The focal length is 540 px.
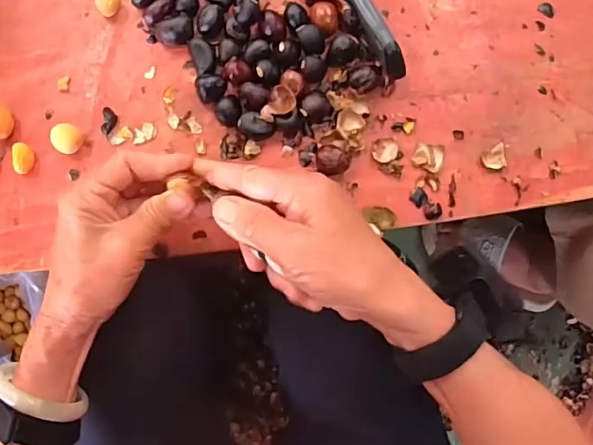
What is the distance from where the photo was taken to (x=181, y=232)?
14.87 inches

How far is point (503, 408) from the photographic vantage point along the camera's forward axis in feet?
0.95

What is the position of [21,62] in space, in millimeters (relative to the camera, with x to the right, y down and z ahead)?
(-230, -136, 394)

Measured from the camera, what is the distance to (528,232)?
73.4cm

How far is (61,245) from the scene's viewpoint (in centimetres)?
29.1

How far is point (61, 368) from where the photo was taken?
0.29 metres

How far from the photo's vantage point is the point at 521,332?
76.3 centimetres

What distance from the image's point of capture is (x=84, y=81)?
39.4cm

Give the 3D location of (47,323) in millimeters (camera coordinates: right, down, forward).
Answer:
(-145, 61, 286)

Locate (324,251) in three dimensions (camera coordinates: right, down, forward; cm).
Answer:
(1.5, 1.5, 28.2)

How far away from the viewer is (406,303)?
0.924 feet

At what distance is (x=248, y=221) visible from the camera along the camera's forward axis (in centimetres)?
30.2
